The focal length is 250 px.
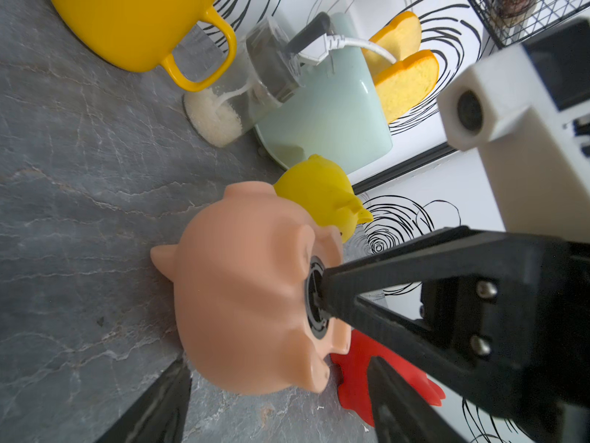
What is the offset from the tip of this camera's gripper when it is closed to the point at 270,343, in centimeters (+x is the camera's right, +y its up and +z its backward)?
(-0.5, -0.2, -2.0)

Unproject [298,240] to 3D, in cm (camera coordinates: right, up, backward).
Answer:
(0.1, -0.8, -11.7)

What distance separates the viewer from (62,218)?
4.92 inches

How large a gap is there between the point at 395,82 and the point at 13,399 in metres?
0.420

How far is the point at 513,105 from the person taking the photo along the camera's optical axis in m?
0.106

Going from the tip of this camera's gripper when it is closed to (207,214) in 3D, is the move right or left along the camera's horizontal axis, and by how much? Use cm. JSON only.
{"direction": "left", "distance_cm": 4.2}

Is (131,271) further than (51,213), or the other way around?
(131,271)

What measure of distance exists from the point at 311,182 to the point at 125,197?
18.9 centimetres

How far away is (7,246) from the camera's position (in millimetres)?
104

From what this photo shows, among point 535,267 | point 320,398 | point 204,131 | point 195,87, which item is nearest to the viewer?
point 535,267

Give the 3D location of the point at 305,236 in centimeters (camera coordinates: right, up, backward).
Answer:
(0.5, -0.7, -12.1)

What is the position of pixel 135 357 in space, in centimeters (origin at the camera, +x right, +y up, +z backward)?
(-9.1, -7.2, -13.4)

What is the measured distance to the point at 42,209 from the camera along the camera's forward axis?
0.119m

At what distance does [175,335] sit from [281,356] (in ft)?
0.288

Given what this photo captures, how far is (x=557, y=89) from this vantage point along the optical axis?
0.336ft

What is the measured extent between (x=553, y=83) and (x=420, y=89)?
304mm

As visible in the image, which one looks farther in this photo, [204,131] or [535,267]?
[204,131]

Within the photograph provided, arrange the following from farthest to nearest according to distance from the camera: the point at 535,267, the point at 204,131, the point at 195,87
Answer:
the point at 204,131 > the point at 195,87 > the point at 535,267

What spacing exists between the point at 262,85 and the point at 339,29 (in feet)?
0.441

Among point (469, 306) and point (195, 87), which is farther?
point (195, 87)

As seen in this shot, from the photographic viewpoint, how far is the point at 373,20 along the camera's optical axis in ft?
1.451

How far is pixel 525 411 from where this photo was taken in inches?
3.85

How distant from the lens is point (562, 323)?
97mm

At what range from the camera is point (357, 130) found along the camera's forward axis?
345 millimetres

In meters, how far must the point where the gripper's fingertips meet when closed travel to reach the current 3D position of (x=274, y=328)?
0.021

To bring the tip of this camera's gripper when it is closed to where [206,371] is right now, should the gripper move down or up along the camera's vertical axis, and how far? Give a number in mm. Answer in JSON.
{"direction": "down", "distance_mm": 21}

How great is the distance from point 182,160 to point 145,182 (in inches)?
1.94
